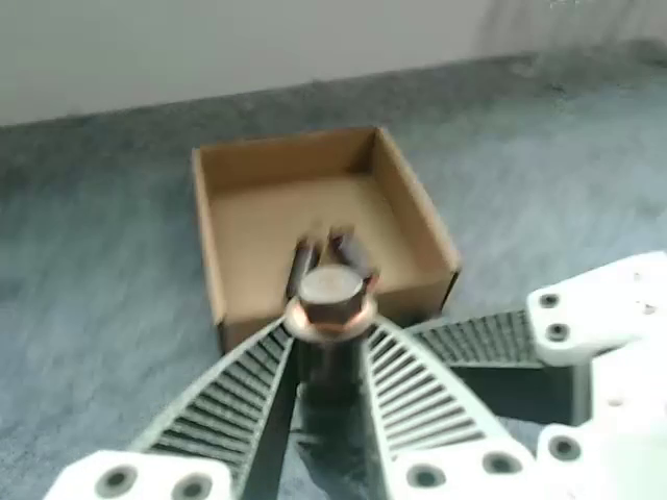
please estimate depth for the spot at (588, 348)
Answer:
Roughly 9.9 centimetres.
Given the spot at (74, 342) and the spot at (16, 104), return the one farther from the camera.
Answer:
The spot at (16, 104) is further away.
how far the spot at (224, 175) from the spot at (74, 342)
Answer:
Somewhere around 16.0 centimetres.
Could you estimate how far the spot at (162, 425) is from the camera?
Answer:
8.5 centimetres, roughly.
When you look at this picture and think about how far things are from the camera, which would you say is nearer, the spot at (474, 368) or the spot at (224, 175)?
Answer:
That's the spot at (474, 368).
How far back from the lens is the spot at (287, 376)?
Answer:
Depth: 10.5 centimetres.
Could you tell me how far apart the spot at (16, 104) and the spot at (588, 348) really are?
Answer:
Looks like 48.9 centimetres.
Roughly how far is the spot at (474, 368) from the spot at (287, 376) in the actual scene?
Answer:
I'd say 4.8 centimetres.
